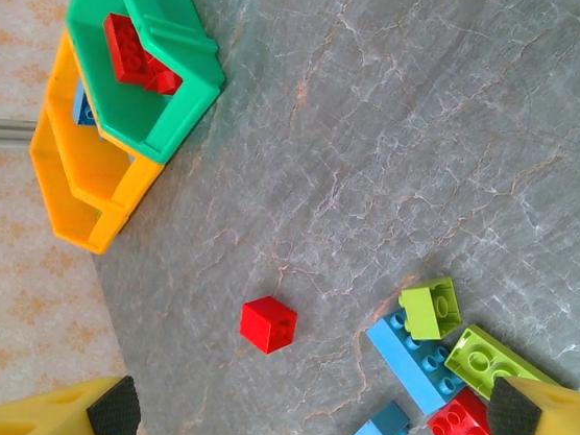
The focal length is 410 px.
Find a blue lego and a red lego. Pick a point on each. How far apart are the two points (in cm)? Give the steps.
Blue lego: at (414, 360), depth: about 25.2 cm
Red lego: at (458, 425), depth: about 25.0 cm
Gap across the image: about 4.8 cm
Depth gap = 25.2 - 25.0 = 0.2 cm
Distance = sqrt(gap across the image^2 + depth gap^2) = sqrt(4.8^2 + 0.2^2) = 4.8 cm
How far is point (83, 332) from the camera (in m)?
0.722
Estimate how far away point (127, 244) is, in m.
0.589
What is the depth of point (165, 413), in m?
0.587
